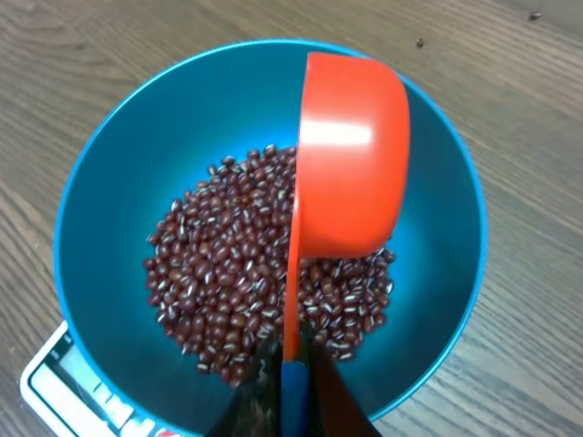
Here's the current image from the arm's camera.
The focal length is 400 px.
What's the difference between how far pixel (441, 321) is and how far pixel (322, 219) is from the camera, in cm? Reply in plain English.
by 4.6 centimeters
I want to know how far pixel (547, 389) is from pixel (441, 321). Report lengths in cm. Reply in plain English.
Roughly 12.5 centimeters.
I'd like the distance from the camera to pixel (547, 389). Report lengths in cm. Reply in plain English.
I'd say 21.6 centimeters.
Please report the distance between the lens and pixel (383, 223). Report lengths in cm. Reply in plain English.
Around 10.6 centimeters.
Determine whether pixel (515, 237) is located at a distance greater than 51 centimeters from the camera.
No
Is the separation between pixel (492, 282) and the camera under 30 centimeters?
Yes
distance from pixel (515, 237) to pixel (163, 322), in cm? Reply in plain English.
~21.6 centimeters
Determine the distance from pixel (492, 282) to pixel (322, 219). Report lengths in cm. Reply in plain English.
Approximately 18.4 centimeters.
